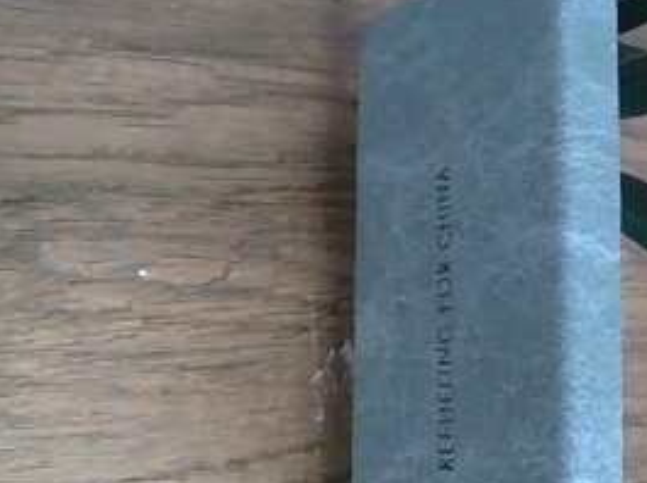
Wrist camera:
Which one is less deep in the scene, the spot at pixel (242, 10) or the spot at pixel (494, 476)? Answer in JSON. -> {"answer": "spot at pixel (494, 476)"}
Please give distance of the spot at pixel (203, 284) from the spot at pixel (242, 10). (Unit: m) Answer in JSON. -> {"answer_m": 0.073}
Work out how far the spot at pixel (203, 284) is from the camera's viewpoint. (Unit: m) Answer in JSON. -> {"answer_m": 0.235}
I want to know how far the spot at pixel (15, 254) is from the camera. (Unit: m) Answer in JSON. -> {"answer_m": 0.212}
Tell me the distance between the spot at pixel (47, 452) and the spot at pixel (494, 476). (Unit: m) Answer in JSON. -> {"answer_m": 0.097}
What's the distance to the spot at pixel (636, 381) from the camera position, in m? Answer in JSON. -> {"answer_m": 0.312}
how far away is the spot at pixel (194, 40) from the camera in this shot
(Unit: m) Answer in JSON. -> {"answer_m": 0.244}
